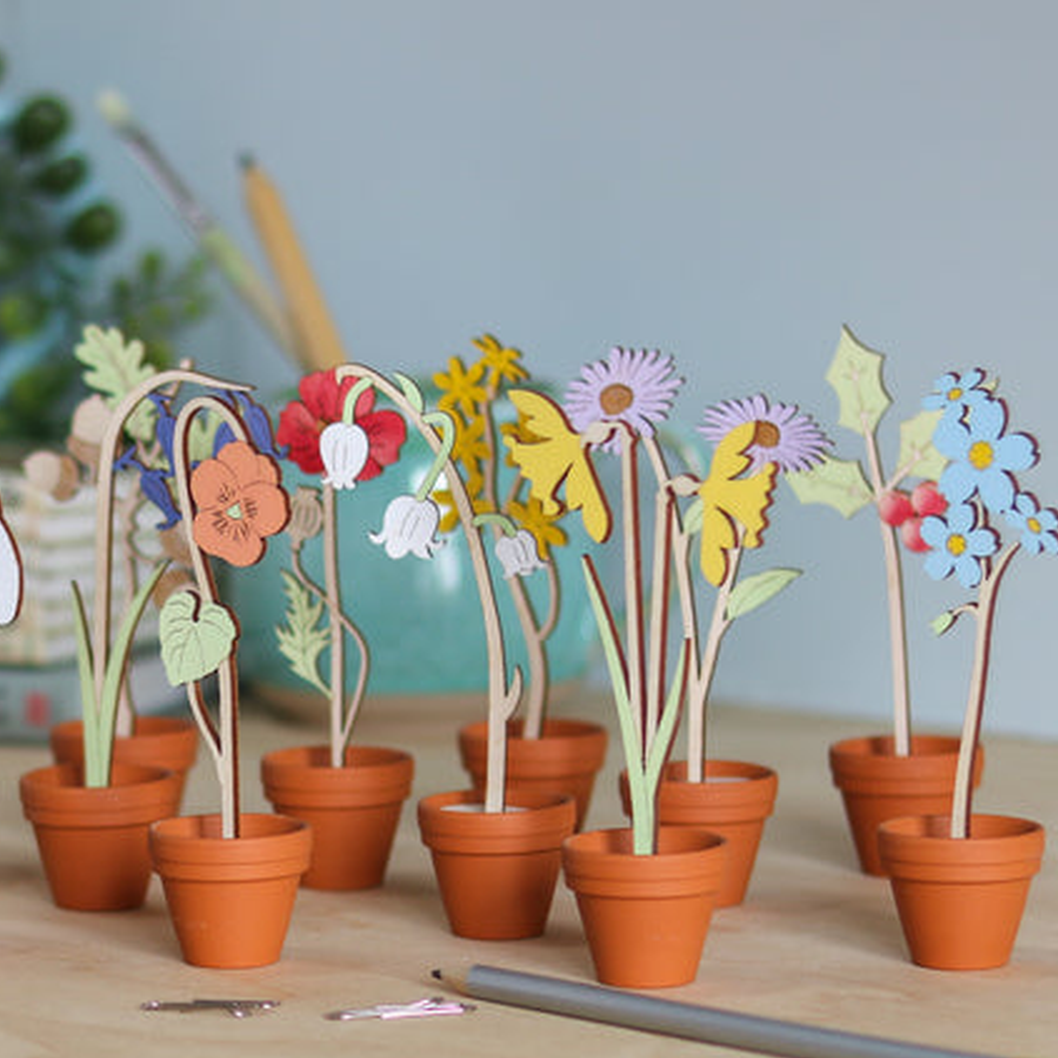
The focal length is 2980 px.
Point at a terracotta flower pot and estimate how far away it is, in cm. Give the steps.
Position in the image: (646, 901)
Edges: (629, 829), (651, 986)
Apparent size = sqrt((651 - 629)^2 + (986 - 829)^2) = 159 px
Real size ≈ 3.1 cm
Distance from the camera = focal length * real size / apparent size = 2980 * 3.1 / 159 = 58.1 cm
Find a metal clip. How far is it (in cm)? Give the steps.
Position in the image: (403, 1011)
Edges: (323, 1016), (473, 1006)
Apparent size = sqrt((473 - 323)^2 + (1016 - 1006)^2) = 150 px
Real size ≈ 2.9 cm
Distance from the camera = focal length * real size / apparent size = 2980 * 2.9 / 150 = 57.6 cm
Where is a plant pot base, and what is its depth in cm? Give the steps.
Position in the image: (961, 886)
Edges: (936, 966), (984, 814)
Apparent size = sqrt((984 - 936)^2 + (966 - 814)^2) = 159 px
Real size ≈ 3.2 cm
Distance from the camera = focal length * real size / apparent size = 2980 * 3.2 / 159 = 60.0 cm
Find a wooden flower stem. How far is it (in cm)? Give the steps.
Position in the image: (976, 694)
Edges: (956, 836), (1004, 549)
Apparent size = sqrt((1004 - 956)^2 + (836 - 549)^2) = 291 px
Real size ≈ 6.0 cm
Distance from the camera = focal length * real size / apparent size = 2980 * 6.0 / 291 = 61.4 cm
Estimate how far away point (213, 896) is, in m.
0.609
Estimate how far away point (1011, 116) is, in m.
0.850
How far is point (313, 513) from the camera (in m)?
0.676
